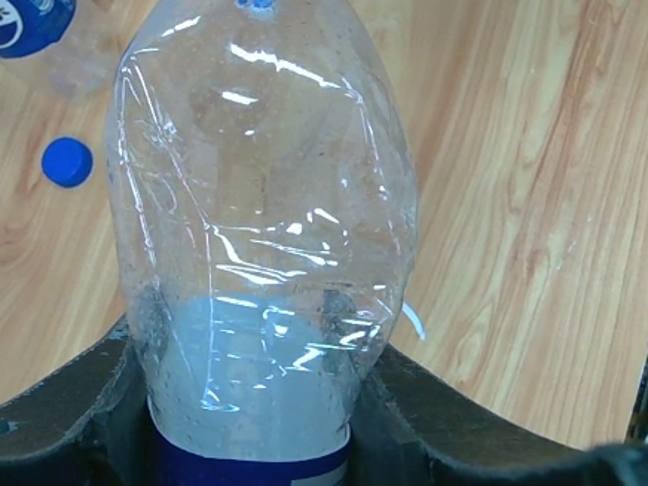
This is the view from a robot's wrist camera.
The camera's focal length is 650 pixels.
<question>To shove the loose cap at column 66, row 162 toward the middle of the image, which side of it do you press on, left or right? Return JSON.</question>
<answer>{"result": "left"}</answer>
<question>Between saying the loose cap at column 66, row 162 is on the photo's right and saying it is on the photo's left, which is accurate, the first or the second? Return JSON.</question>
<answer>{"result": "the second"}</answer>
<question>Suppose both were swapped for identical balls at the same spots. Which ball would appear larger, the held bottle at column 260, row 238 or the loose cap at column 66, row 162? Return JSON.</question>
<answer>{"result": "the held bottle"}</answer>
